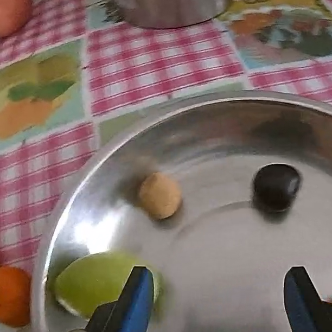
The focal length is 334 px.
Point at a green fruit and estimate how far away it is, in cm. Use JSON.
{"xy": [95, 287], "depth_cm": 14.9}
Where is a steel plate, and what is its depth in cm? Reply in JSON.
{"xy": [327, 142], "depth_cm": 20.0}
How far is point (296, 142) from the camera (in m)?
0.208
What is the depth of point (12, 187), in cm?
21.8
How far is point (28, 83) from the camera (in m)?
0.265
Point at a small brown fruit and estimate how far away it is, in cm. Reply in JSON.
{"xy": [160, 195], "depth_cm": 18.8}
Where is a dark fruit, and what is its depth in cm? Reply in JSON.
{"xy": [276, 186], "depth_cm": 18.7}
